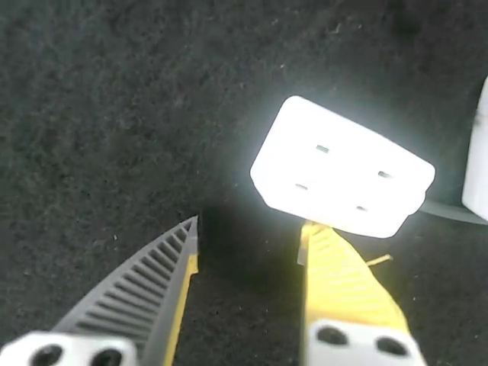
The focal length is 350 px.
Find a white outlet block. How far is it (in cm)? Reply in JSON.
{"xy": [324, 169], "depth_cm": 9.1}
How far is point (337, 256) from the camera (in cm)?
9.9
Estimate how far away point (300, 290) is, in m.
0.133
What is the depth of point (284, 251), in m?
0.126
